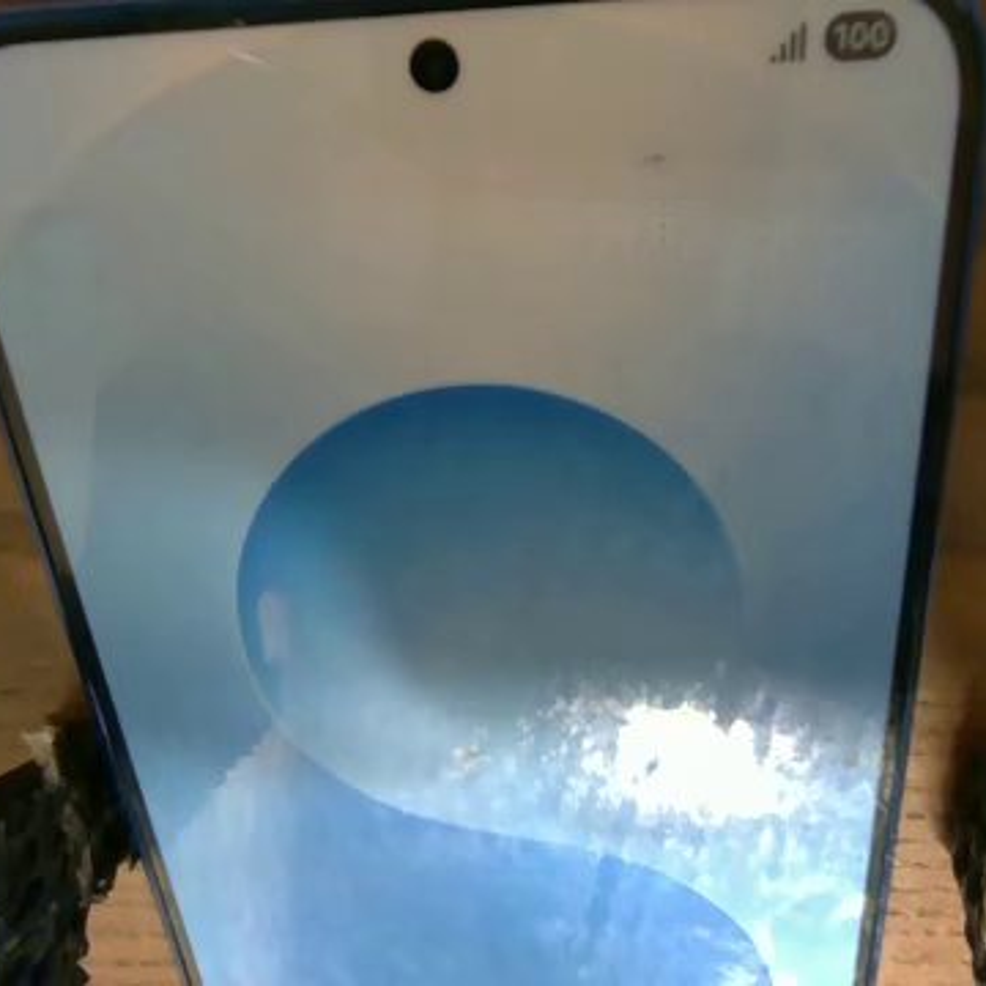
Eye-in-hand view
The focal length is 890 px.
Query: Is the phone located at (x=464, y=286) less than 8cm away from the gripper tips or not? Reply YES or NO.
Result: YES
